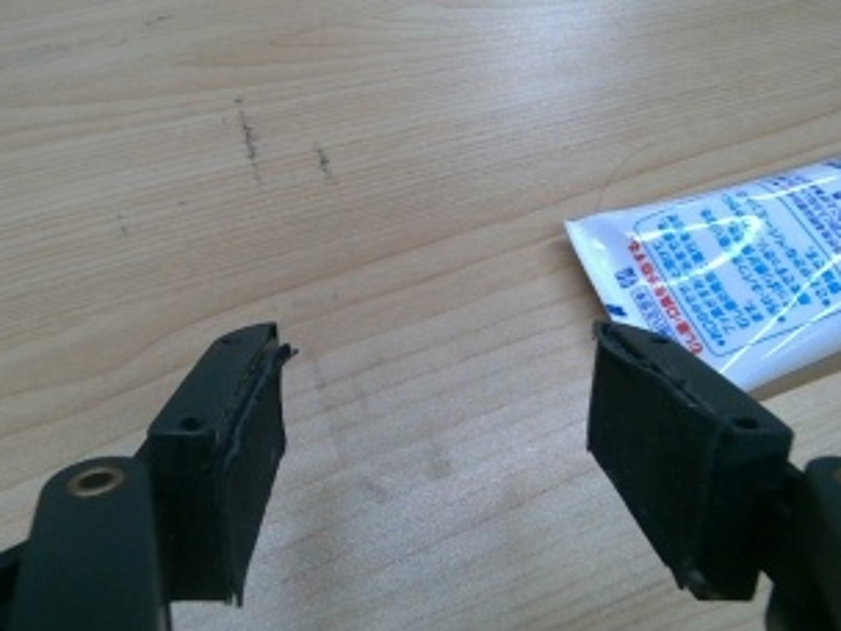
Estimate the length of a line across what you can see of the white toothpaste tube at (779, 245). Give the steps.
Real span ~ 4.9 cm
Opposite edges: (763, 179), (808, 362)
Apparent span = sqrt((808 - 763)**2 + (362 - 179)**2) = 188 px
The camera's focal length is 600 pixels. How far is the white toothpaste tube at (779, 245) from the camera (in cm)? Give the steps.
Distance = focal length * real span / apparent span = 600 * 4.9 / 188 = 15.6 cm
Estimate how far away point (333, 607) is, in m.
0.128
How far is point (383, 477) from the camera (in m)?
0.141
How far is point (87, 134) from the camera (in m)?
0.200
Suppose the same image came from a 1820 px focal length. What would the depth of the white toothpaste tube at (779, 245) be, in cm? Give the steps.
Distance = focal length * real span / apparent span = 1820 * 4.9 / 188 = 47.4 cm
